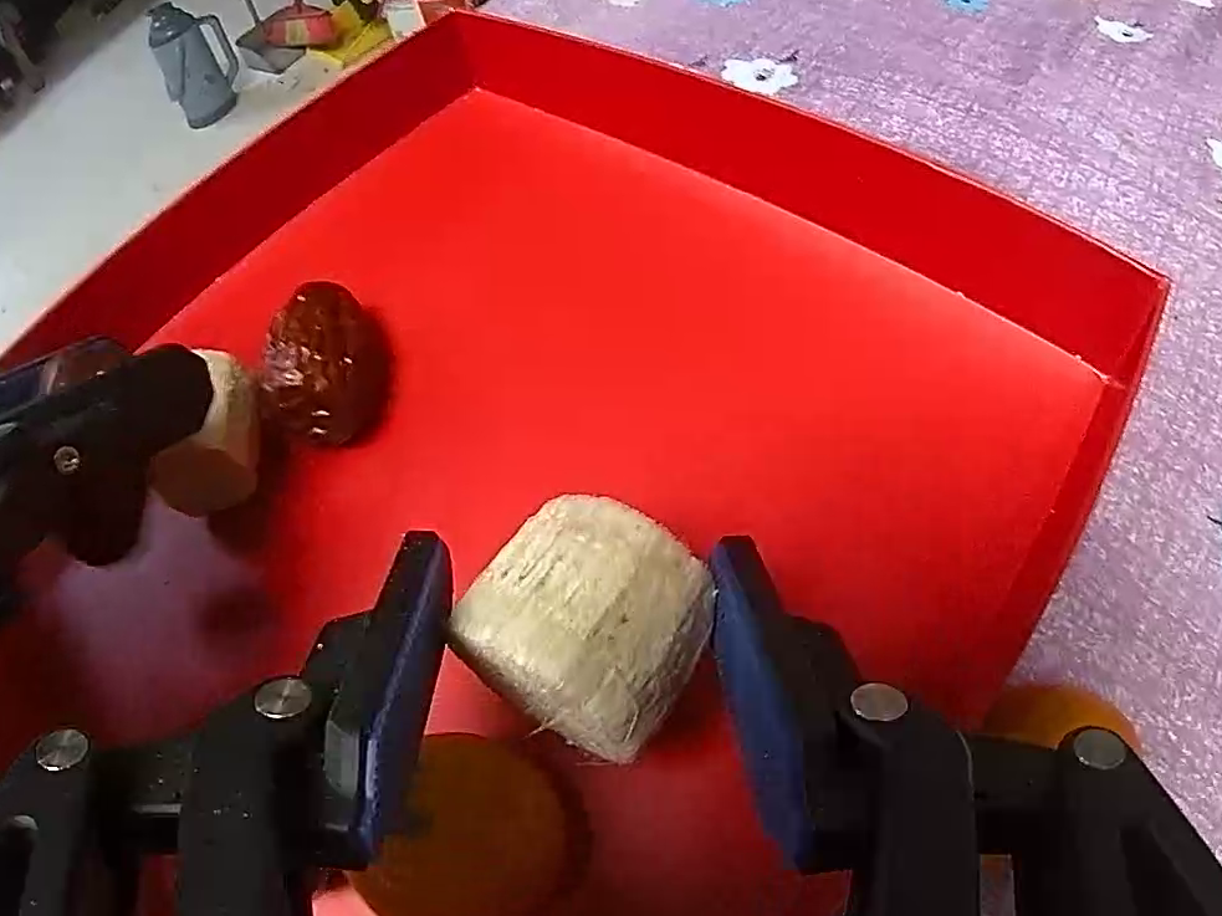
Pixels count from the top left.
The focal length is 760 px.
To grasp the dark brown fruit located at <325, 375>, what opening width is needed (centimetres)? It's about 3.0 cm across.
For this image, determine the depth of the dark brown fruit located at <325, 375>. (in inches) That's 6.5 in.
